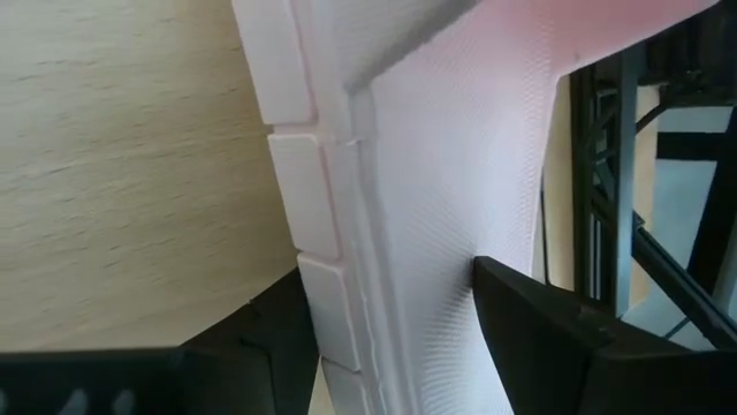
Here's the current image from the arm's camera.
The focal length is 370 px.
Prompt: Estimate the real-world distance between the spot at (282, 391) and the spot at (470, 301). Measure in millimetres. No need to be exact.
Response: 64 mm

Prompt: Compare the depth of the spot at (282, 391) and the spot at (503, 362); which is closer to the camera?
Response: The spot at (282, 391)

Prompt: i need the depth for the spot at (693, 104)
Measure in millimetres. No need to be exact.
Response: 335 mm

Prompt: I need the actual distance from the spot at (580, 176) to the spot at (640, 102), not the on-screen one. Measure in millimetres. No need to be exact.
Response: 89 mm

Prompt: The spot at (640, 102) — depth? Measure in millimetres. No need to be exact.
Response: 361 mm

